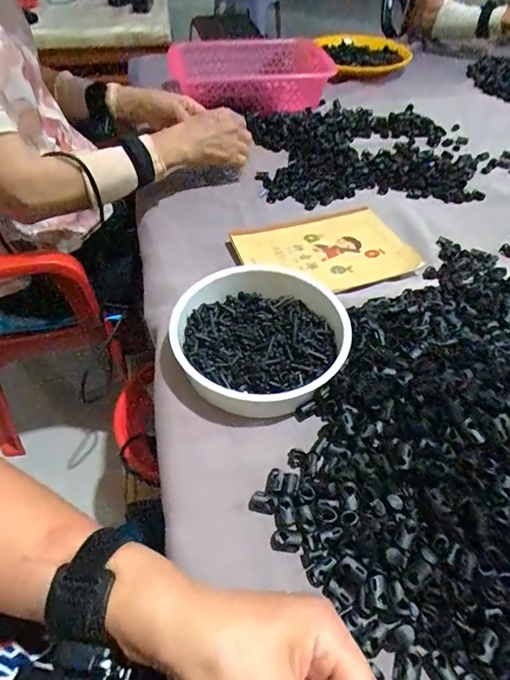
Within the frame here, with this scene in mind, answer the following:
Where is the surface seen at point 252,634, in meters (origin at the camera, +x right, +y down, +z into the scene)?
(-0.001, 0.150, 0.220)

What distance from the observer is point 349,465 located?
1.111ft

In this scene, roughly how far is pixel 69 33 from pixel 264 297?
1.303 metres

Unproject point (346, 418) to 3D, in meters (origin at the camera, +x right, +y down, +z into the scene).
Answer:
(0.077, 0.066, 0.362)

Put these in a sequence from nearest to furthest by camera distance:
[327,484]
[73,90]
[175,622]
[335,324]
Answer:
[175,622] < [327,484] < [335,324] < [73,90]

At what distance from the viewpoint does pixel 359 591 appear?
0.289m

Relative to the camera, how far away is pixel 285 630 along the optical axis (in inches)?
8.78

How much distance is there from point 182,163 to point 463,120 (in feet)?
1.771

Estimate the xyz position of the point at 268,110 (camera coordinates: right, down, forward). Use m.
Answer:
(0.024, -0.414, 0.782)

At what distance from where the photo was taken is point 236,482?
34.3cm

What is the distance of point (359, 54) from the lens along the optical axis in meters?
0.948

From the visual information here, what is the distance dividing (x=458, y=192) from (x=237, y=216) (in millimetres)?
332

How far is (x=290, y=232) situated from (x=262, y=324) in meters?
0.197

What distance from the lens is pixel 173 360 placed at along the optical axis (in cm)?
42.2

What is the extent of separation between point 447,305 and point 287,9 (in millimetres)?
2299

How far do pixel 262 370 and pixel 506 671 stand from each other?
26.1 centimetres

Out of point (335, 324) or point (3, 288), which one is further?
point (3, 288)

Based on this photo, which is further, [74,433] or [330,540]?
[74,433]

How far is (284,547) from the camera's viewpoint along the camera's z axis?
0.313 meters

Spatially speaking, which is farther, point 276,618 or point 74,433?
point 74,433

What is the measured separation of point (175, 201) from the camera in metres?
0.630

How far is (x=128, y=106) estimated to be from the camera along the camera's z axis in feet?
2.250

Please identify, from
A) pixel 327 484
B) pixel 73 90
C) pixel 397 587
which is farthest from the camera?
pixel 73 90
